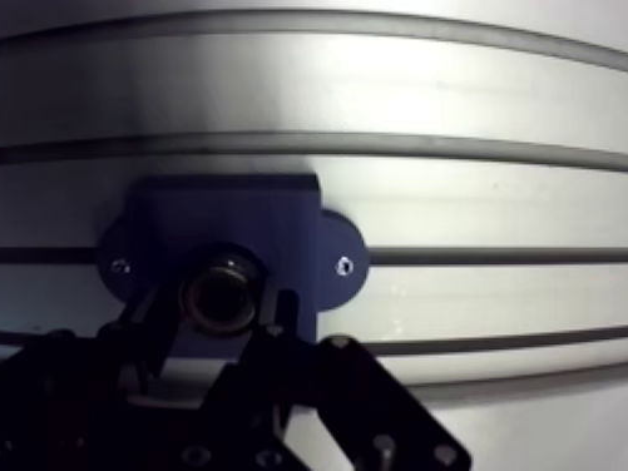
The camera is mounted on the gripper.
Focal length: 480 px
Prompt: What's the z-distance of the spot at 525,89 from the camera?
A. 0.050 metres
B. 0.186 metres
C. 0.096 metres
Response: B

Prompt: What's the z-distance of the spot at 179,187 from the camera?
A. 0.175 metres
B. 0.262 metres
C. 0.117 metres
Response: A

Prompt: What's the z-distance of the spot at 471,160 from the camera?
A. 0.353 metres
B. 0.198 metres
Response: B

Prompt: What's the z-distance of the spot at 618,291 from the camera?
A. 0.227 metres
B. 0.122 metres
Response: A

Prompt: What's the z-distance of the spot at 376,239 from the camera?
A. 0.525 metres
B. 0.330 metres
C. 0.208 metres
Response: C

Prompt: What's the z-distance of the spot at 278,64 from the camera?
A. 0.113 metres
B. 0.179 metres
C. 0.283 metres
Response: B

